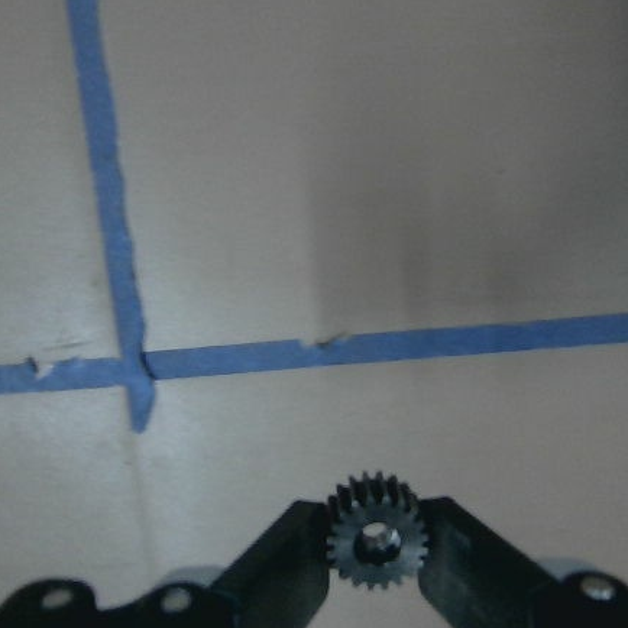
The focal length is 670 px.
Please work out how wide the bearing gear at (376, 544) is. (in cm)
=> 1.9 cm.
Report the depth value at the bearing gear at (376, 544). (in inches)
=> 5.6 in.
